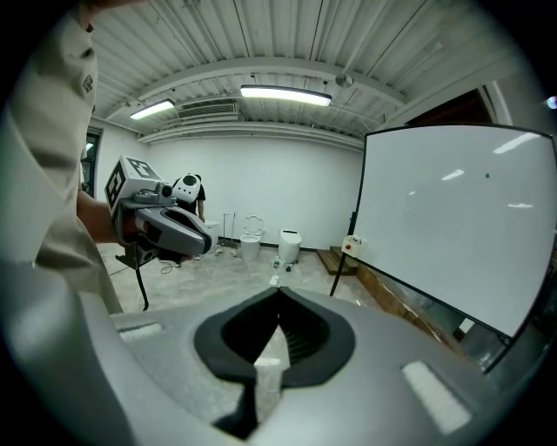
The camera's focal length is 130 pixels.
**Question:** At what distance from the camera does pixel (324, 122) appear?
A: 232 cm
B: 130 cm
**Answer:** A

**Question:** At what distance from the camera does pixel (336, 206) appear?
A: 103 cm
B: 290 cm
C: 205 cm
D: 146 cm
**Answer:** B

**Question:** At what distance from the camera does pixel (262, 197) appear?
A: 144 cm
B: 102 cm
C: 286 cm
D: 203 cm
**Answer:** C

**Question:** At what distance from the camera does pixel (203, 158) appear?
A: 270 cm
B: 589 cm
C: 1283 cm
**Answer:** A

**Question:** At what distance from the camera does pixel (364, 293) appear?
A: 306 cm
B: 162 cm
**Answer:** B

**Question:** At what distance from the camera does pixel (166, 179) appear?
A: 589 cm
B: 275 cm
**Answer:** B

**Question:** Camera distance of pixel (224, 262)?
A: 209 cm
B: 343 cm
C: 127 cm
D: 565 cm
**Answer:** A

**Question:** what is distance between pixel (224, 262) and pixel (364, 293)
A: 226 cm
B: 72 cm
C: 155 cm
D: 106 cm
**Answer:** A

